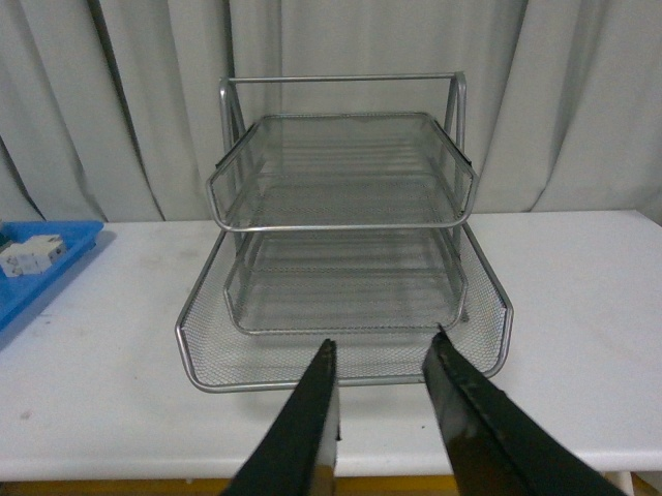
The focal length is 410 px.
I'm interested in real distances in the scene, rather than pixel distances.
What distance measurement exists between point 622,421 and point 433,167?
0.438 m

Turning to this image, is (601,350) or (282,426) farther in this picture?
(601,350)

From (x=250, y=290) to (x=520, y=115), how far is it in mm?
485

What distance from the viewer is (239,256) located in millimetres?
473

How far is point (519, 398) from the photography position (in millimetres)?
404

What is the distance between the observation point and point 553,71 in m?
0.585

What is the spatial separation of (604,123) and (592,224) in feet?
0.556

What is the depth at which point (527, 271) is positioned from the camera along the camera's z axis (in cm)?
58.9

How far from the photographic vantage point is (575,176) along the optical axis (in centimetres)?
67.1

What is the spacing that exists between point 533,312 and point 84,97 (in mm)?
694

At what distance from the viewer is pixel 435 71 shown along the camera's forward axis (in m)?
0.597

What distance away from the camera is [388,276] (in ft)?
1.913

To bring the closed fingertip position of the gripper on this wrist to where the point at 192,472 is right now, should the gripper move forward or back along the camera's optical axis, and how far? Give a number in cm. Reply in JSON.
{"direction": "forward", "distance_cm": 25.8}

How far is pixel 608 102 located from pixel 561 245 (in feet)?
0.715

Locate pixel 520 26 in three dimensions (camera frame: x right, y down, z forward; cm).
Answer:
(26.4, -31.6, 56.9)

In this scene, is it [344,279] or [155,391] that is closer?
[155,391]

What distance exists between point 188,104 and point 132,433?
45.2 centimetres

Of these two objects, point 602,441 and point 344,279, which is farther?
point 344,279

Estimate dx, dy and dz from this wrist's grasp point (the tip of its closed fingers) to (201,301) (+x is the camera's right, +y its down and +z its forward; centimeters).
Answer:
(-12.0, 1.9, 25.2)

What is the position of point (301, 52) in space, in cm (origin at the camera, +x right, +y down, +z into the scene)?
(-4.3, -28.7, 58.6)

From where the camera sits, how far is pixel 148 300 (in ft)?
1.819

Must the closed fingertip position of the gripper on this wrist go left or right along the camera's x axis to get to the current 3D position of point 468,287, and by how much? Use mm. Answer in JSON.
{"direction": "right", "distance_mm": 122}

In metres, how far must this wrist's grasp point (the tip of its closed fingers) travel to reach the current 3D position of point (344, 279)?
0.478

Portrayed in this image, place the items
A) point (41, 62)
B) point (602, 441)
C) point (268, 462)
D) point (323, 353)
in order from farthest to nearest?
point (41, 62), point (602, 441), point (323, 353), point (268, 462)

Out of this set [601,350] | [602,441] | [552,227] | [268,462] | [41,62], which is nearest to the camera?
[268,462]

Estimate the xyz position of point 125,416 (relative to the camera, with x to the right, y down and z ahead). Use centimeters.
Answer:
(-20.0, 16.0, 39.8)

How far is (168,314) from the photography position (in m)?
0.528
